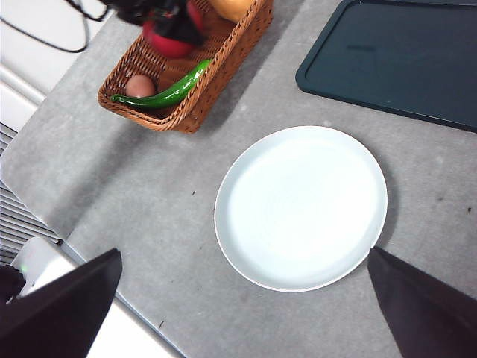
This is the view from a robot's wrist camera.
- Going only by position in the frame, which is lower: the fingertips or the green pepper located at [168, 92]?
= The fingertips
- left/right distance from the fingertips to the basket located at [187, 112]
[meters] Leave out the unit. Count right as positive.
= -0.073
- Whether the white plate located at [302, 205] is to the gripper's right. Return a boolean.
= True
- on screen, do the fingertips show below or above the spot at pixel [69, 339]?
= Above
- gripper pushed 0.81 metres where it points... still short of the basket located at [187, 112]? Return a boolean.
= False
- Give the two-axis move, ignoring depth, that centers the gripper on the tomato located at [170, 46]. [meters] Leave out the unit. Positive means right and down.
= [-0.107, -0.073]
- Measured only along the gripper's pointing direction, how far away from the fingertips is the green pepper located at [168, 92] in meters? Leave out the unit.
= 0.406
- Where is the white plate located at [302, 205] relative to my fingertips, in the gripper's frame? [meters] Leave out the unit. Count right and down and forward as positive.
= [0.062, 0.087, 0.223]
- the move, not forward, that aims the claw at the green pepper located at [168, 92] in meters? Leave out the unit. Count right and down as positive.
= [-0.113, -0.009]
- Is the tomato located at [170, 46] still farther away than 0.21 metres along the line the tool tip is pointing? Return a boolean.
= True
